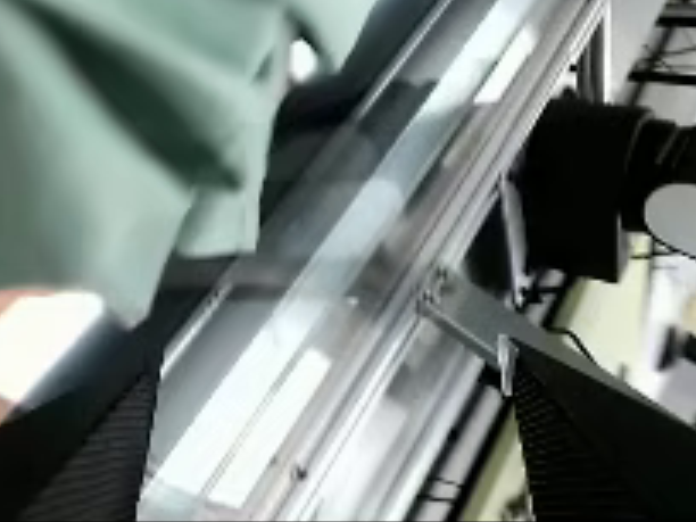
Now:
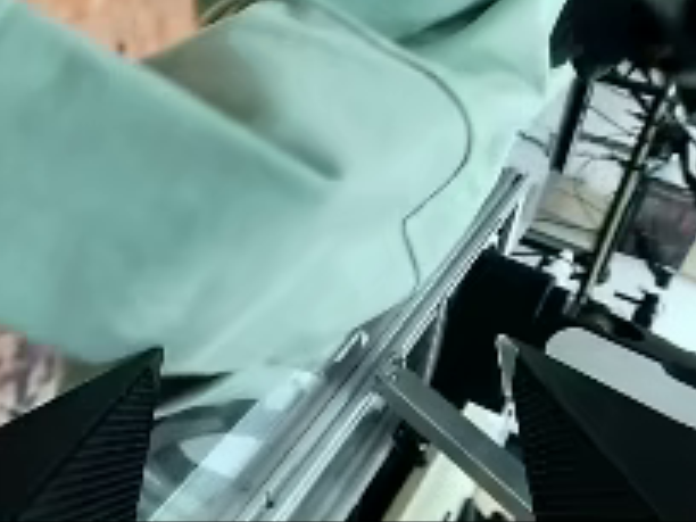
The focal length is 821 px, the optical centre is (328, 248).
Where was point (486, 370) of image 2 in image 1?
[582, 240]
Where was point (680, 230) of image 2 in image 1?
out of view
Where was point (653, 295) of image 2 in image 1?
out of view
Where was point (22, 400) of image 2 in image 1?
out of view
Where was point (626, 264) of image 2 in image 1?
out of view
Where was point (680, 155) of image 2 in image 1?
out of view
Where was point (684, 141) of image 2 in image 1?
out of view
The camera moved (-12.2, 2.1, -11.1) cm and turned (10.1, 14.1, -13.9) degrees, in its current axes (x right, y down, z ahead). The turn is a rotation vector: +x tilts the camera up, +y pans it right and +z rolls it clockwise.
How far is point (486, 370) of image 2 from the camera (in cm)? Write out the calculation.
Same point in image 1: (582, 240)
Lens distortion: small
With the camera's turn undone = (582, 240) rotated by (-10.1, -14.1, 13.9) degrees = (354, 419)
Shift in x = 354 − 486 = -132 px
Pixels from centre = 354 − 328 = 26 px
Depth = (focal length × move right − pixels from centre × move ahead) ÷ shift = (821 × (-12.2) − 26 × (-11.1)) ÷ (-132) = (-10016.2 − (-288.6)) ÷ (-132) = -9727.6 ÷ (-132) = 73.7 cm
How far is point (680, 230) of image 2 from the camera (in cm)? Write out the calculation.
Same point in image 1: out of view, so can't triangulate
Depth by eye ≈ 317.4 cm
